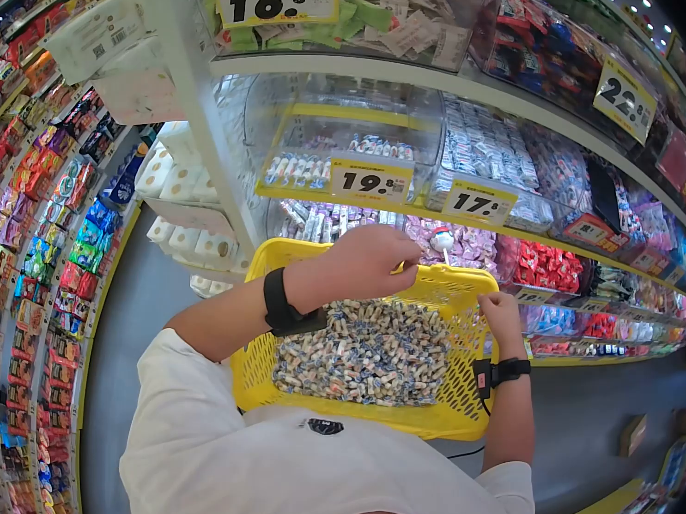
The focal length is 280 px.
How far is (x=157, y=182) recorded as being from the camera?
17.81 inches

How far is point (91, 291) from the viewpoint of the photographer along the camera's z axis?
4.120ft

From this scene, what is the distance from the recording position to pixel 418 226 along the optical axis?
56.5 cm

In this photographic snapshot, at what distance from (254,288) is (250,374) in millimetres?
252

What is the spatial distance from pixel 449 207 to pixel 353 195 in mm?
130

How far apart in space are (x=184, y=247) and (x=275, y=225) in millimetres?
241

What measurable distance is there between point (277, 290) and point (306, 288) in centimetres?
3.2

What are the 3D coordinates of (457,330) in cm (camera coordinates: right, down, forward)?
(26.7, 16.6, 60.4)

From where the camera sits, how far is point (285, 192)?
0.409 m

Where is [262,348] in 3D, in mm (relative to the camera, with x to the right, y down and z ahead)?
(-159, 184, 534)

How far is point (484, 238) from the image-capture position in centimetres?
57.0

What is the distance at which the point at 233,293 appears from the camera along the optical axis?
11.79 inches

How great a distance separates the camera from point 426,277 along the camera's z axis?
506mm

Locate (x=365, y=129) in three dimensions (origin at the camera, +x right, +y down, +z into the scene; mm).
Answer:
(83, -429, 884)

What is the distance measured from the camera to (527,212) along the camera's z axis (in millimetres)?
382

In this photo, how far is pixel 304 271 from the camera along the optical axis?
0.300m

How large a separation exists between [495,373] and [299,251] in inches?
16.54
